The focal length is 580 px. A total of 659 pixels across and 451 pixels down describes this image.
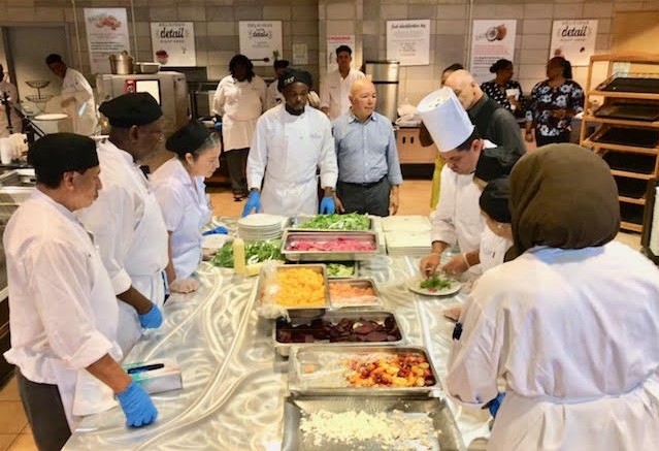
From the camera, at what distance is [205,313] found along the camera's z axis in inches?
87.8

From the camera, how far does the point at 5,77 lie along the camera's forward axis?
7918 millimetres

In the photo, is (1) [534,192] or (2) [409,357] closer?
(1) [534,192]

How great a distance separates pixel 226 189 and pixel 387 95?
2335 mm

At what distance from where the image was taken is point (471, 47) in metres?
7.52

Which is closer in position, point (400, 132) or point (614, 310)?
point (614, 310)

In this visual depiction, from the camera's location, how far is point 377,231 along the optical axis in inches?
118

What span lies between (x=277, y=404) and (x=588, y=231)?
0.98 m

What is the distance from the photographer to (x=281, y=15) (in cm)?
758

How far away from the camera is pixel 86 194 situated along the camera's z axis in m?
1.69

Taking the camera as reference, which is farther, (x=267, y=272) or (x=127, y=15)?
(x=127, y=15)

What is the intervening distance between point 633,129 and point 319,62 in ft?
12.4

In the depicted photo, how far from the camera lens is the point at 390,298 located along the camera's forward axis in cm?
233

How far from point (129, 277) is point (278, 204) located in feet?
6.15

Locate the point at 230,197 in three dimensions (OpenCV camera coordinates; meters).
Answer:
(-1.19, -0.33, 6.98)

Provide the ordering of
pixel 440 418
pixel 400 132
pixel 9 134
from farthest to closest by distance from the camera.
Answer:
pixel 400 132
pixel 9 134
pixel 440 418

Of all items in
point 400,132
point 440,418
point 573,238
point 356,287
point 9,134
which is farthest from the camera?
point 400,132

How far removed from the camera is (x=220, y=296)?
2381 millimetres

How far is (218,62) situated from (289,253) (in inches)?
227

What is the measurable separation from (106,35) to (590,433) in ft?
25.8

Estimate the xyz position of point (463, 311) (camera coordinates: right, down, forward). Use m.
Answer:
(0.31, 0.20, 1.36)

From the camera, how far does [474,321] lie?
1.29 metres

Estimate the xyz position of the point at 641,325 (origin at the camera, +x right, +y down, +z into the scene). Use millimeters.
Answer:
(667, 213, 1242)
